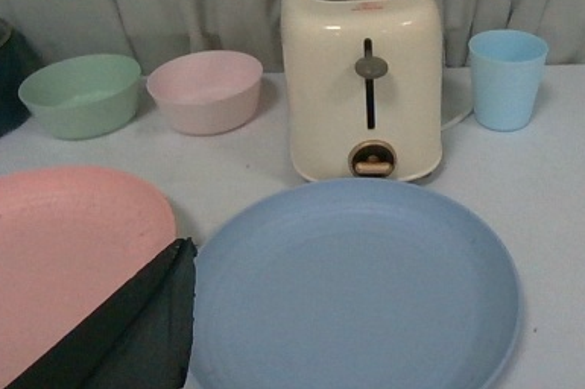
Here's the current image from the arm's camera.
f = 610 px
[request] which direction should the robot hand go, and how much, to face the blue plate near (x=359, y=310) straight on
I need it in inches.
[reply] 0.6 in to the left, then 10.1 in down
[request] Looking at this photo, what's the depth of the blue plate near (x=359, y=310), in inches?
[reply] 16.2 in
